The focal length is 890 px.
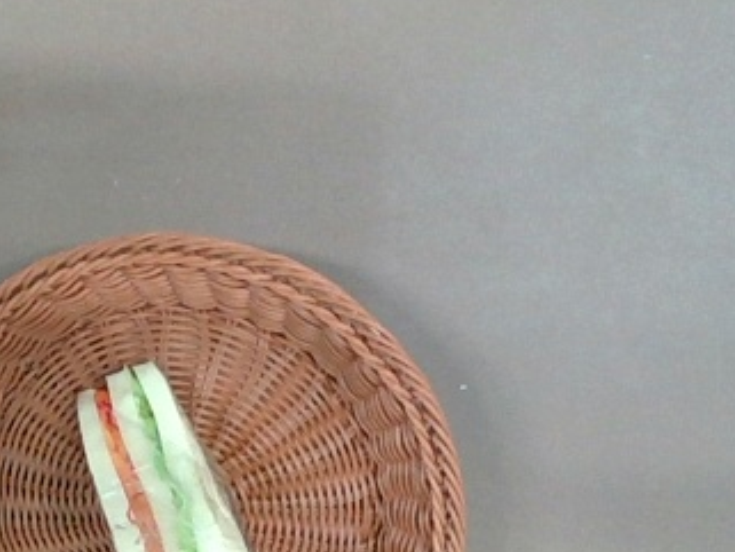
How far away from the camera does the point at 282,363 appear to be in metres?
0.46

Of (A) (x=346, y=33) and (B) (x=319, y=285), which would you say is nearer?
(B) (x=319, y=285)

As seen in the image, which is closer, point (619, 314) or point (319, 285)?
point (319, 285)

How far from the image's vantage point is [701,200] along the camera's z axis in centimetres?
49.2

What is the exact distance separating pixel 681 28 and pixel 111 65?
0.944ft

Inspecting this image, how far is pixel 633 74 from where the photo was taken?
487 millimetres

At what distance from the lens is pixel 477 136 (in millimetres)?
481

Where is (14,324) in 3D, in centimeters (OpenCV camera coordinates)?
(-17.3, 2.3, 41.8)

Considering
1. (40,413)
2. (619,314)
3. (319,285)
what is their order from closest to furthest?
(319,285) < (40,413) < (619,314)

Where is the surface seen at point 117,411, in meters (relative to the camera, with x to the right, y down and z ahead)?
(-0.122, 0.066, 0.421)

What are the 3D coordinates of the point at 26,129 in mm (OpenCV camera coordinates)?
(-179, -77, 460)

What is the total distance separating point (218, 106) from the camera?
469 mm

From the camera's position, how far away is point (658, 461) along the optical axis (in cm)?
49.6

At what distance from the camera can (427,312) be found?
48.2 centimetres

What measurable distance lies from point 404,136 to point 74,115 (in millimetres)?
172

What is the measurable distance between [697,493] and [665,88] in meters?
0.21

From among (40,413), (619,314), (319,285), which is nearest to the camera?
(319,285)

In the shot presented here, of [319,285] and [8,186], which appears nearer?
[319,285]

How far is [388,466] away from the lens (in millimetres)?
459

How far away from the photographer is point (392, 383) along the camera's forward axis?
420mm

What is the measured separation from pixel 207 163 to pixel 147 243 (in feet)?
0.24

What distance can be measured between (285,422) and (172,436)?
7.1cm

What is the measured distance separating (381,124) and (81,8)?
166mm
